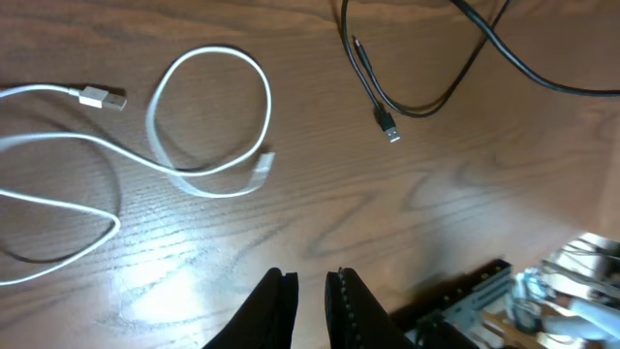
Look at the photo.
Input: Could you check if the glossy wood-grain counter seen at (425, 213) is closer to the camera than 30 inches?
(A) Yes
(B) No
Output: A
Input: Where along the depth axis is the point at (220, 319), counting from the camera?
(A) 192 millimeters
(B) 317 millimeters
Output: B
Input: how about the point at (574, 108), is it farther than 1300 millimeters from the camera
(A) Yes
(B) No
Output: B
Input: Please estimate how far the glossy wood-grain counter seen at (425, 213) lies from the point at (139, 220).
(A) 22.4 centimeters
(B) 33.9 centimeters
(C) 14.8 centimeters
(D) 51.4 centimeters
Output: B
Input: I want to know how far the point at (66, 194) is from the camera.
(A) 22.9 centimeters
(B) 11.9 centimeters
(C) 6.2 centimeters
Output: A
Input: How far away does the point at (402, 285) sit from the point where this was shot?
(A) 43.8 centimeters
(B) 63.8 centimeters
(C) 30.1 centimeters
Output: A
